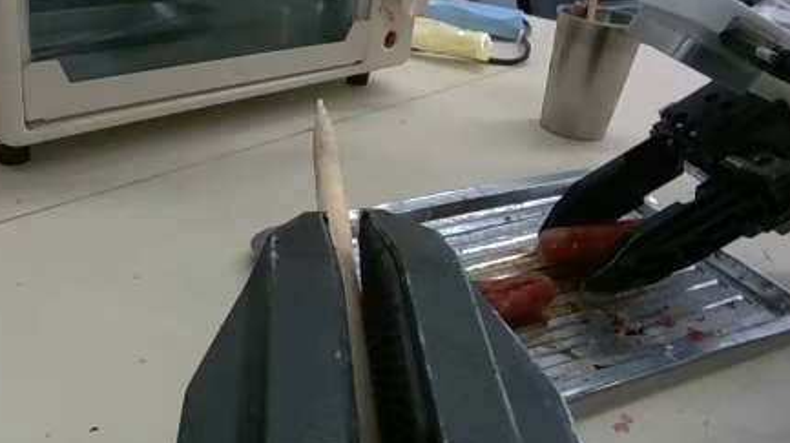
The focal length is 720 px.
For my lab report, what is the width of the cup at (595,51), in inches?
roughly 2.0 inches
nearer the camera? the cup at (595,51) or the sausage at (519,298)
That would be the sausage.
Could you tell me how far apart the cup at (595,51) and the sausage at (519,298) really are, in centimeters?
About 27.4 centimeters, straight-line.
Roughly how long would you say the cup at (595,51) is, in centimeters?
It comes to about 9.9 centimeters.
